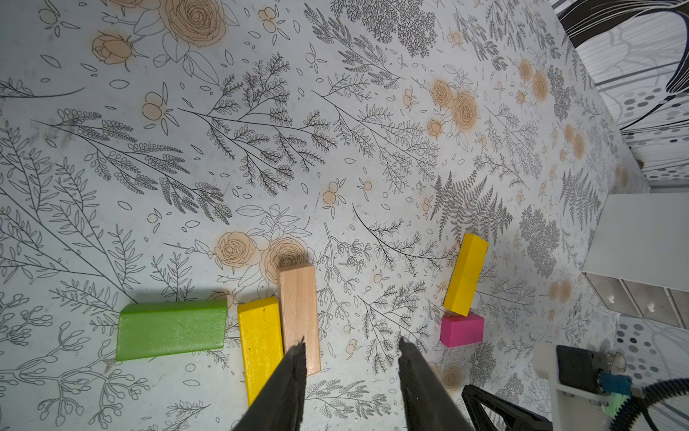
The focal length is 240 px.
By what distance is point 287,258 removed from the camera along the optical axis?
0.21 metres

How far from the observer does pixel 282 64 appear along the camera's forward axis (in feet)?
0.65

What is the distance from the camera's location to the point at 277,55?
0.20 metres

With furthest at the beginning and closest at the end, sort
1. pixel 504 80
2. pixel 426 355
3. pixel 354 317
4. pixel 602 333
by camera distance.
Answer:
pixel 602 333
pixel 504 80
pixel 426 355
pixel 354 317

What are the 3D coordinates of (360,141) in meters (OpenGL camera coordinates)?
(0.013, 0.068, -0.235)

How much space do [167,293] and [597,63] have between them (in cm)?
70.4

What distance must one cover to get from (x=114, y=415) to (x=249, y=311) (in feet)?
0.34

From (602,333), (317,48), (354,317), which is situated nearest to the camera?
(317,48)

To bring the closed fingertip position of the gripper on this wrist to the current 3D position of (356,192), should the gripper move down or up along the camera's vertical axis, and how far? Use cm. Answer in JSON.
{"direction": "up", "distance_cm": 7.3}

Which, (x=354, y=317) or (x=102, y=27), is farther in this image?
(x=354, y=317)

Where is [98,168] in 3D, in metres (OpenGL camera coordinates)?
(-0.158, 0.028, -0.154)

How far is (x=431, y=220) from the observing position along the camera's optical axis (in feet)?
0.92

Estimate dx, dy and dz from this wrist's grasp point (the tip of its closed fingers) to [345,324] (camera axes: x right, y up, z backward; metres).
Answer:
(-0.002, -0.049, -0.144)

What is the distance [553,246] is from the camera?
15.96 inches

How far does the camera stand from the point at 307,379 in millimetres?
225

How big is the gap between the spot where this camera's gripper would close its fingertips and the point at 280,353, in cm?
13.1

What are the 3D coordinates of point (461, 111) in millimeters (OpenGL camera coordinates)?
(137, 119, -292)

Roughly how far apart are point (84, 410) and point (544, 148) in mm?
570

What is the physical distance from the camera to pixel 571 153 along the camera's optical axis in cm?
41.7

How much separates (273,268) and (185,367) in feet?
0.30

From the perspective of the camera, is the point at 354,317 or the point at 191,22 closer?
the point at 191,22

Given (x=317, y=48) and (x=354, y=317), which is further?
(x=354, y=317)

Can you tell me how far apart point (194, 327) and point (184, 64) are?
0.17m

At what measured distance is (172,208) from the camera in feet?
0.56

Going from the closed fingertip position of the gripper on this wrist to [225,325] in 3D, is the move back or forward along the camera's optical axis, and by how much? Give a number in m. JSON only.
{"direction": "forward", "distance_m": 0.085}

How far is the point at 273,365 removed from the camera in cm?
19.8
